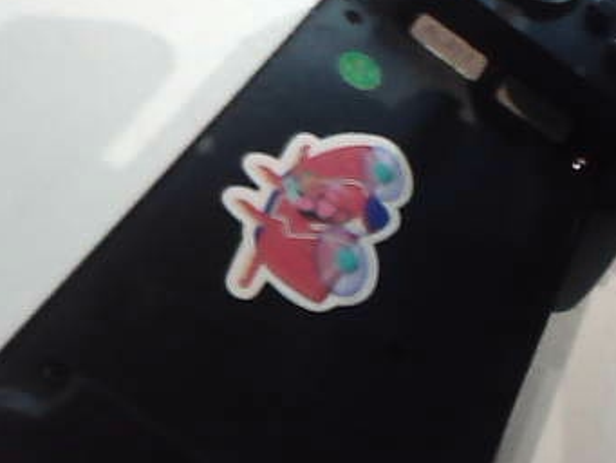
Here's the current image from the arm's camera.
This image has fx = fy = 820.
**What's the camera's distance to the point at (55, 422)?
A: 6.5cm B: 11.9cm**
B

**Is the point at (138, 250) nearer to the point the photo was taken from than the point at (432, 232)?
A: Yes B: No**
A

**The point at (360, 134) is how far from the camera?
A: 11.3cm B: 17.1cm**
B

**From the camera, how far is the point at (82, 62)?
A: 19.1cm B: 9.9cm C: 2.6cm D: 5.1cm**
A

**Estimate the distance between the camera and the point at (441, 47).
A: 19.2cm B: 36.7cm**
A

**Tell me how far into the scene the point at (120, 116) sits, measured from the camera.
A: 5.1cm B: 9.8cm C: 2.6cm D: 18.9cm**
D

